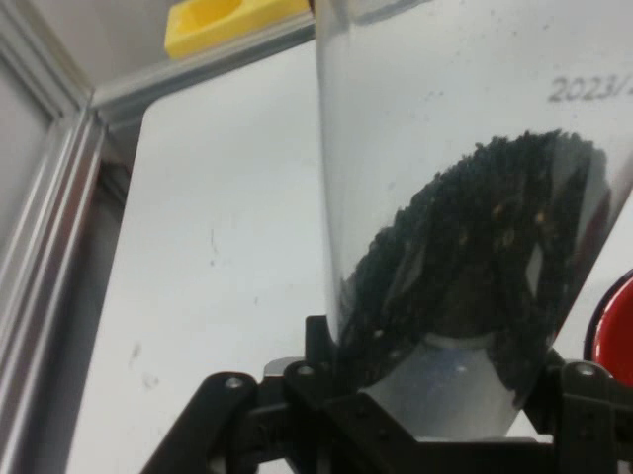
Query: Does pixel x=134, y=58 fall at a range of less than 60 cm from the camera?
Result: no
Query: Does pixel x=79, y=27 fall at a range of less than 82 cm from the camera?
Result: no
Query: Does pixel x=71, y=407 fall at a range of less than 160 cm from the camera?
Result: yes
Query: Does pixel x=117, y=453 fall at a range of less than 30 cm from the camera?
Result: no
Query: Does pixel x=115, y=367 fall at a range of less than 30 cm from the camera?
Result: no
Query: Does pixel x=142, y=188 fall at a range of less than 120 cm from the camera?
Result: yes
